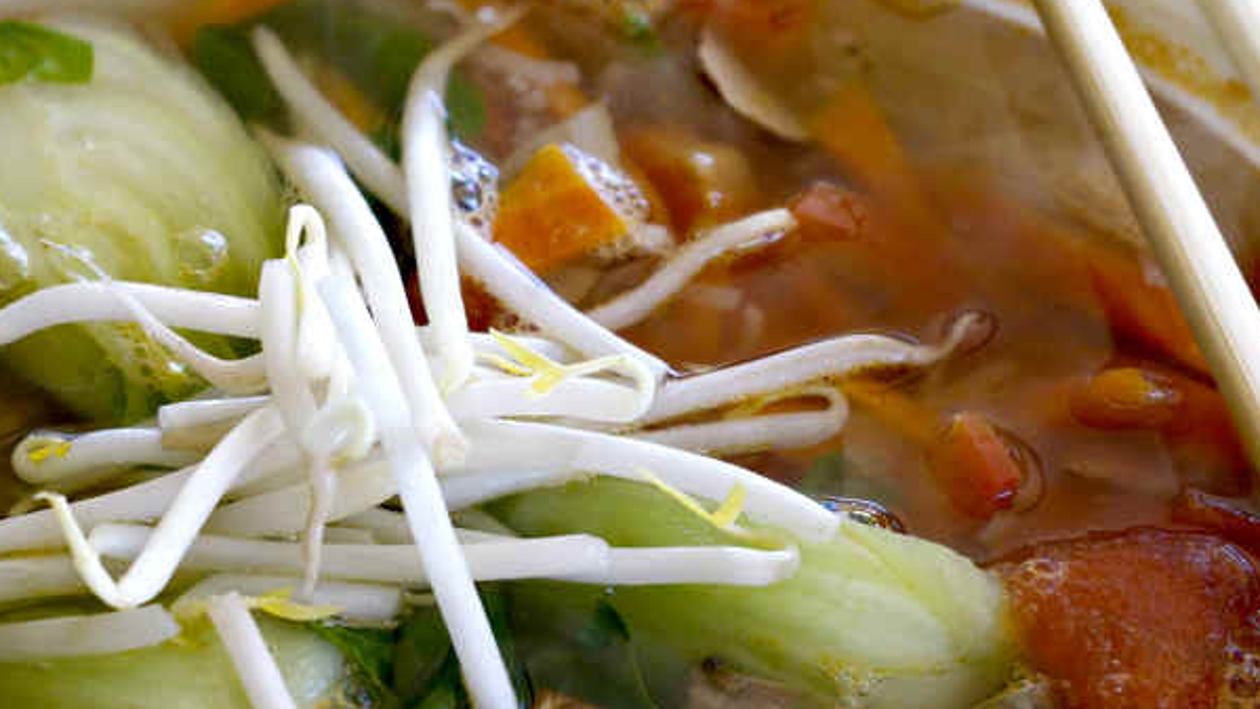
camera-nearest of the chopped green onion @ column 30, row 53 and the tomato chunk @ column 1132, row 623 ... The tomato chunk.
